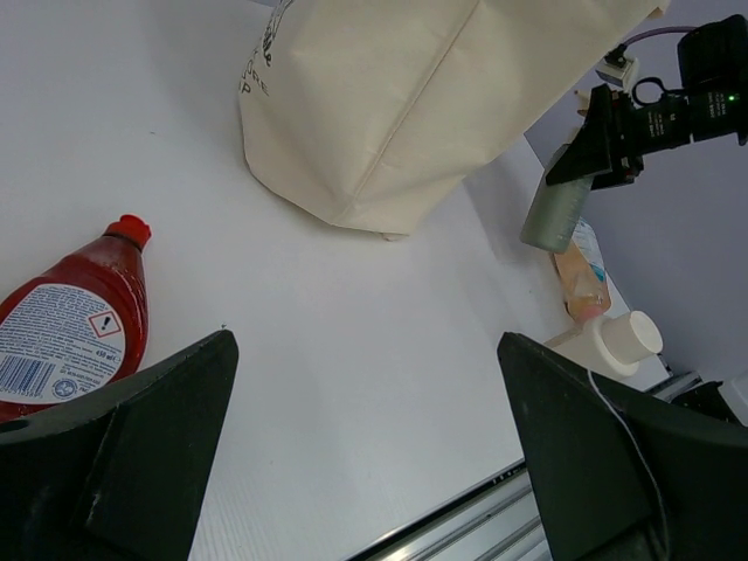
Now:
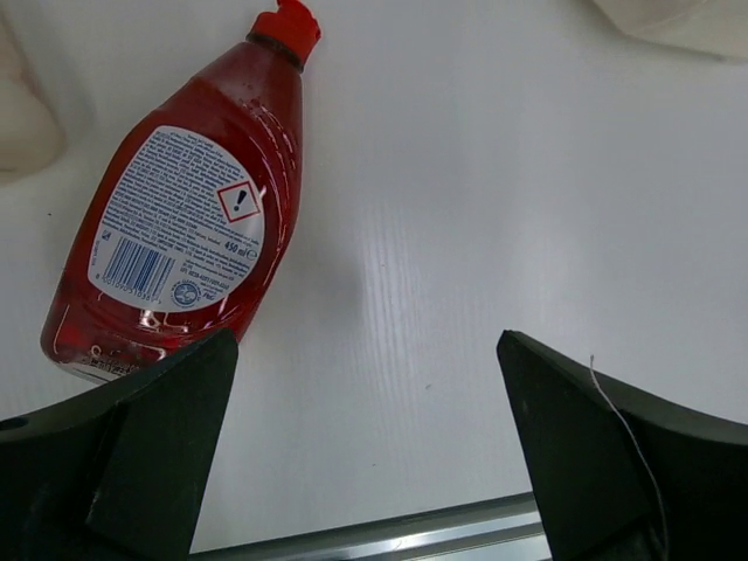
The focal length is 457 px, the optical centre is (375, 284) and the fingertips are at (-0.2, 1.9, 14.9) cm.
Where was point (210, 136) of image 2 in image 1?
[81, 286]
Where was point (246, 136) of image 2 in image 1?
[108, 284]
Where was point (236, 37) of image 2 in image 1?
[92, 238]
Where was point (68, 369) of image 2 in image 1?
out of view
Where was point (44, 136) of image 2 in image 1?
out of view
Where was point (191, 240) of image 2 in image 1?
[68, 350]
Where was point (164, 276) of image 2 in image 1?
[45, 377]
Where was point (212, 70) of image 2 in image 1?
[81, 250]
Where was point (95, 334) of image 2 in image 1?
out of view
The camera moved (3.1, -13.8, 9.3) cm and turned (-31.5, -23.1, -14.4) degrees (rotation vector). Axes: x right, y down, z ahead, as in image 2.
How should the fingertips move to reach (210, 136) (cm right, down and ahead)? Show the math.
Match in image 1: (81, 286)
Lens distortion: small
With the camera's turn undone = (81, 286) rotated by (31.5, 23.1, 14.4) degrees = (310, -29)
Shift in y = -29 - 136 = -165 px
Pixels from centre = -29 - 284 = -313 px
Depth = (focal length * move down - pixels from centre * move ahead) / shift = (457 * (-13.8) - (-313) * 9.3) / (-165) = (-6306.6 - (-2910.9)) / (-165) = -3395.7 / (-165) = 20.6 cm
Right of the camera = (x - centre x) * depth / focal length = (210 - 375) * 20.6 / 457 = -7.4 cm
Down from the camera = (y - centre y) * depth / focal length = (136 - 284) * 20.6 / 457 = -6.7 cm
From the fingertips = (right, down, depth) - fingertips = (-7.4, -6.7, 20.6) - (-0.2, 1.9, 14.9) = (-7.2, -8.6, 5.7) cm
Between the fingers? no
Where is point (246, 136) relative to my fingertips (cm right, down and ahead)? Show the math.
Match in image 1: (108, 284)
Lens distortion: small
With the camera's turn undone = (108, 284) rotated by (31.5, 23.1, 14.4) degrees = (334, -27)
Shift in y = -27 - 136 = -163 px
Pixels from centre = -27 - 284 = -311 px
Depth = (focal length * move down - pixels from centre * move ahead) / shift = (457 * (-13.8) - (-311) * 9.3) / (-163) = (-6306.6 - (-2892.3)) / (-163) = -3414.3 / (-163) = 20.9 cm
Right of the camera = (x - centre x) * depth / focal length = (246 - 375) * 20.9 / 457 = -5.9 cm
Down from the camera = (y - centre y) * depth / focal length = (136 - 284) * 20.9 / 457 = -6.8 cm
From the fingertips = (right, down, depth) - fingertips = (-5.9, -6.8, 20.9) - (-0.2, 1.9, 14.9) = (-5.7, -8.7, 6.0) cm
Between the fingers? no
